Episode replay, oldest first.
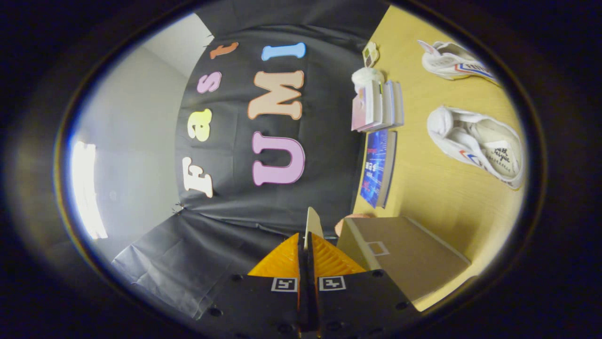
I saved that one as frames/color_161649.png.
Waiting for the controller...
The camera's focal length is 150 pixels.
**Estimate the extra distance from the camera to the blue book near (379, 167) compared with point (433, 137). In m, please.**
0.219 meters

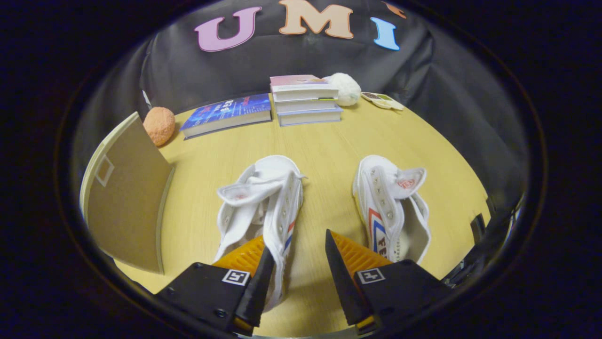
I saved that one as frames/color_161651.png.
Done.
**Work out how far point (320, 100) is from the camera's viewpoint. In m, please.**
0.345 meters

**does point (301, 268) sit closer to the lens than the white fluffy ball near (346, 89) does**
Yes

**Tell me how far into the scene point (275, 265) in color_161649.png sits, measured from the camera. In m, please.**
0.085 meters

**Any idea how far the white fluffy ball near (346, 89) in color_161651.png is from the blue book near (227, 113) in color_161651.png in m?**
0.354 meters

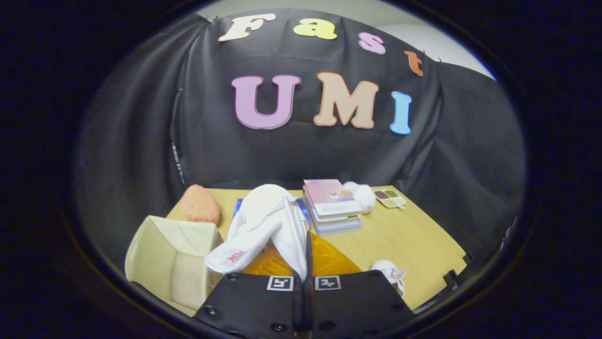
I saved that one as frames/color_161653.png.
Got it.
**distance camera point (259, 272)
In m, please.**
0.072 meters

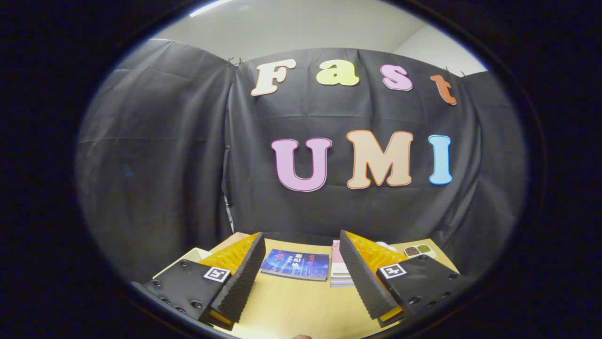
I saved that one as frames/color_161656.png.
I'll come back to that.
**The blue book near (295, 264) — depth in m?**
0.509 meters

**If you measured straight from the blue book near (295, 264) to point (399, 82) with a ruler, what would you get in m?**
1.187 meters

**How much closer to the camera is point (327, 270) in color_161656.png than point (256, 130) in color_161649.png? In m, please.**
0.365 meters

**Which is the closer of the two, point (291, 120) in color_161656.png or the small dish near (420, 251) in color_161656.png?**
The small dish near (420, 251) in color_161656.png

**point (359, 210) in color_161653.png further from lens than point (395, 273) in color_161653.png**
Yes

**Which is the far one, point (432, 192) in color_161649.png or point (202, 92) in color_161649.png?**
Point (202, 92) in color_161649.png

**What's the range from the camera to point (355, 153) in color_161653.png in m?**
0.822 meters

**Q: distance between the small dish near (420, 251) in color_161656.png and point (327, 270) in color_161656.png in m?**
0.470 meters

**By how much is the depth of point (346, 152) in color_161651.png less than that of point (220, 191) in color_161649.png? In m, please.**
0.654 meters

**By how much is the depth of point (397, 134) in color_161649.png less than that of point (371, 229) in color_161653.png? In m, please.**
0.110 meters

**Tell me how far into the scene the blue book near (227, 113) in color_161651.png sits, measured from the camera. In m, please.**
0.351 meters

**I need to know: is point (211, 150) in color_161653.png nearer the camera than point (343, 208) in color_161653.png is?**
No

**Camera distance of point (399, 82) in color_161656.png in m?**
0.612 meters

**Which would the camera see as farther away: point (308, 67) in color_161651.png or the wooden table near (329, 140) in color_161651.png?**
Point (308, 67) in color_161651.png

